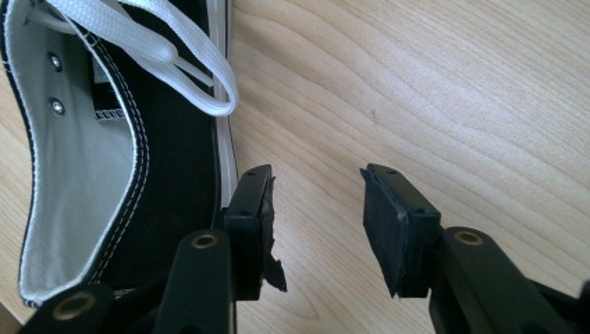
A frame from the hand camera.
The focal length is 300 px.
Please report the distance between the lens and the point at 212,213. 130 mm.
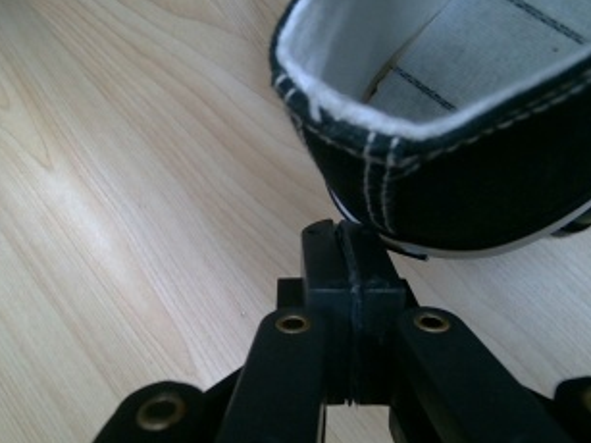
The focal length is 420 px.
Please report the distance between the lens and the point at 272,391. 58 mm.
